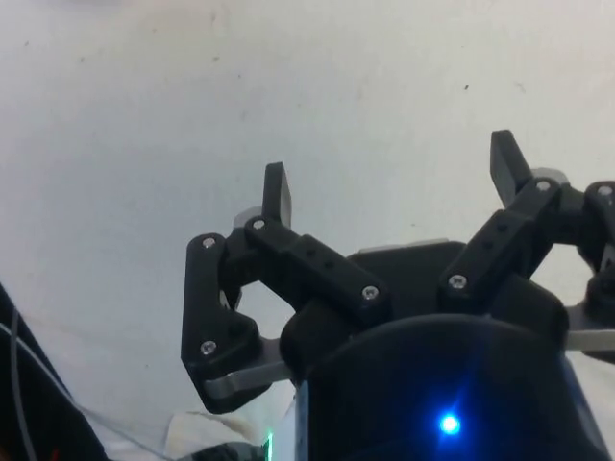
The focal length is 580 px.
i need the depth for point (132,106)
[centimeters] Roughly 51 centimeters from the viewpoint.
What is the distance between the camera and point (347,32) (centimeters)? Depth: 46 centimeters.
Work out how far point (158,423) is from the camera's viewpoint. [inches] The camera is 33 inches from point (158,423).
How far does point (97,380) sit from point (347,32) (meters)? I get 0.56 meters.
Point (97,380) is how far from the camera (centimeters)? The depth is 78 centimeters.
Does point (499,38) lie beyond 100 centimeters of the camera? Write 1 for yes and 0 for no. 0
